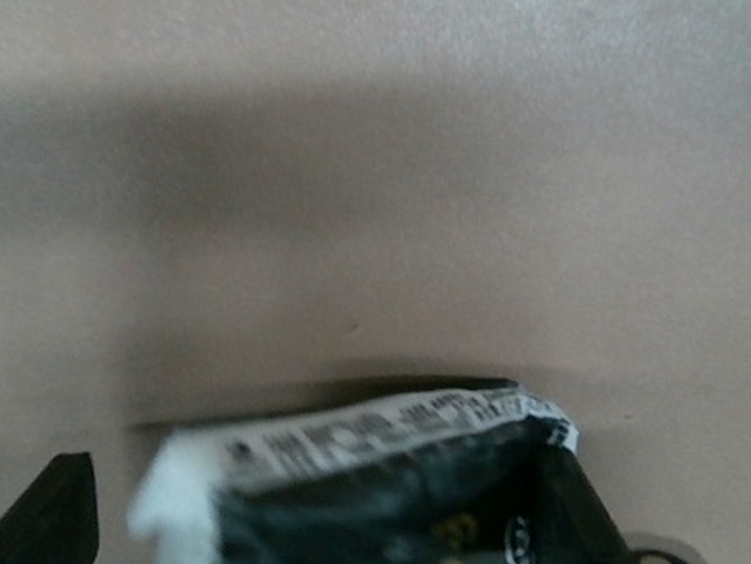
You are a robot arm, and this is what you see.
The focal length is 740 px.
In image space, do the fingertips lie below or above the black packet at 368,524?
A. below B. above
B.
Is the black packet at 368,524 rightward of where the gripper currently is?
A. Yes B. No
A.
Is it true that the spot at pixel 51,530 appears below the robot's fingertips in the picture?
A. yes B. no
A.
